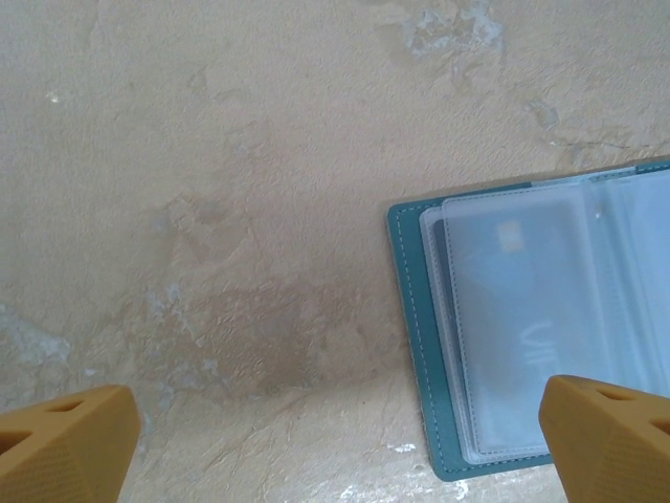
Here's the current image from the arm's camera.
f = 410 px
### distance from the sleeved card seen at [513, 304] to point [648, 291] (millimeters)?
52

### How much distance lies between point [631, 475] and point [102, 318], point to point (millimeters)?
169

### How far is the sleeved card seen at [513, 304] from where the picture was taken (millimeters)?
151

